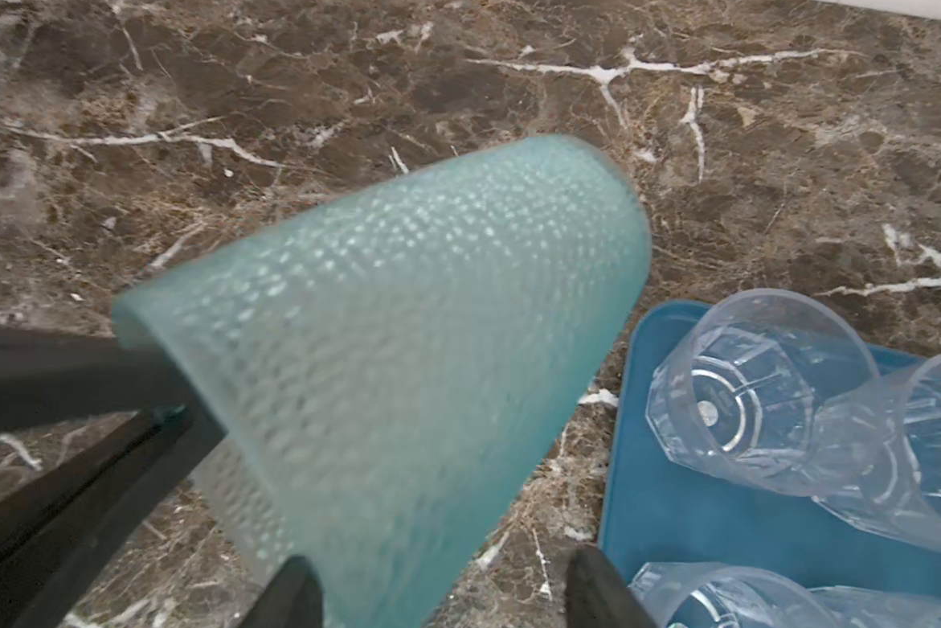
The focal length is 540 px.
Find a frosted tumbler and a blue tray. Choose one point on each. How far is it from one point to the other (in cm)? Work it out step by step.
Frosted tumbler: pixel (770, 353), depth ≈ 28.4 cm
Blue tray: pixel (673, 514), depth ≈ 30.3 cm
Offset across the image ≈ 9.6 cm
Depth offset = 30.3 - 28.4 = 1.9 cm
Distance = √(offset across the image² + depth offset²) = √(9.6² + 1.9²) = 9.8 cm
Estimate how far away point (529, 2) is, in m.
0.415
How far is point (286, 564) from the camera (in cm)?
8.8
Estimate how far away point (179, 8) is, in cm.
41.7
